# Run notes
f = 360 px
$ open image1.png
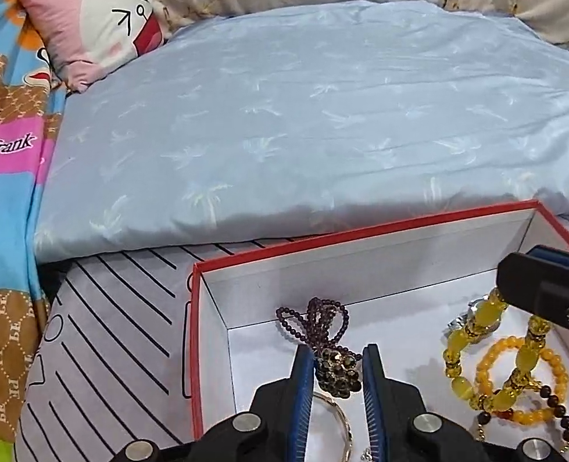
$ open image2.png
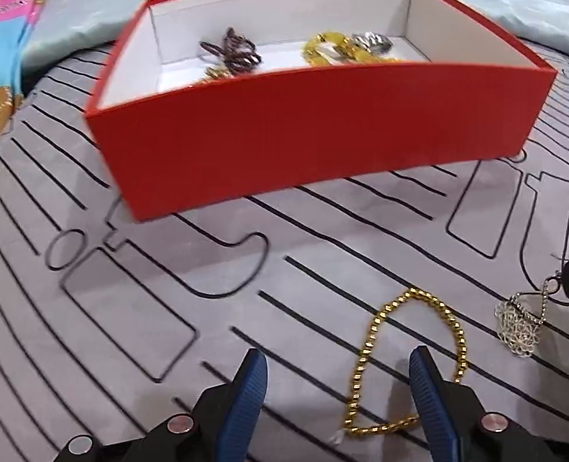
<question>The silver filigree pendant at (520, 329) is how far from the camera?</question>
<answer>Estimated at 0.125 m.</answer>
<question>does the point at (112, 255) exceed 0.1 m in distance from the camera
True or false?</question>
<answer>True.</answer>
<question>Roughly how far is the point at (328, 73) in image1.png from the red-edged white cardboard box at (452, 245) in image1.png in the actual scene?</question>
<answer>That's roughly 0.351 m.</answer>
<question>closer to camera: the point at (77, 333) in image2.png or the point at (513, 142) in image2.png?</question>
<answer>The closer one is the point at (77, 333) in image2.png.</answer>
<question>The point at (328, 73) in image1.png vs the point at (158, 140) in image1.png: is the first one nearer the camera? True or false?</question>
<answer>False.</answer>
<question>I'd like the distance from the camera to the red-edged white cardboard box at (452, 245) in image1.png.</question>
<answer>It's roughly 0.211 m from the lens.</answer>
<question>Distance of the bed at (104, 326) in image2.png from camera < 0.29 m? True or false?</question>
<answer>True.</answer>
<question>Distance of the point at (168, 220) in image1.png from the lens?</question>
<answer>Its depth is about 0.270 m.</answer>
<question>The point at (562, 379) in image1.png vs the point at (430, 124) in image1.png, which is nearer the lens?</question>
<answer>The point at (562, 379) in image1.png is in front.</answer>
